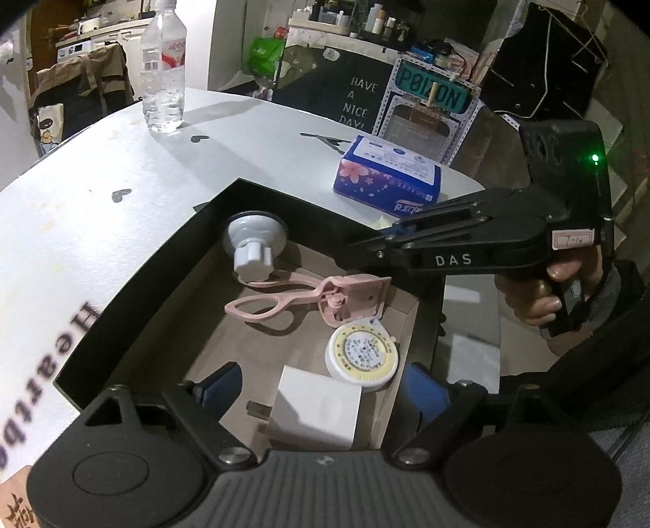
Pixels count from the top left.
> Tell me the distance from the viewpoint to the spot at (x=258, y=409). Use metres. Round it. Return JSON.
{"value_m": 0.16}
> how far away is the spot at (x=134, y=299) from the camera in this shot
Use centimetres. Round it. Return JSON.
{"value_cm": 15}
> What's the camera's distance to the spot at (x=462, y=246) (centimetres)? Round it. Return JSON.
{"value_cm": 15}
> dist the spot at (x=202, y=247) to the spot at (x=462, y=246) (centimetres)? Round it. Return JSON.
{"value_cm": 17}
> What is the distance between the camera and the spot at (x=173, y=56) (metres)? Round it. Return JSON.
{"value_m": 0.28}
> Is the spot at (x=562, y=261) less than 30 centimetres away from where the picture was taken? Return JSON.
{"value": true}
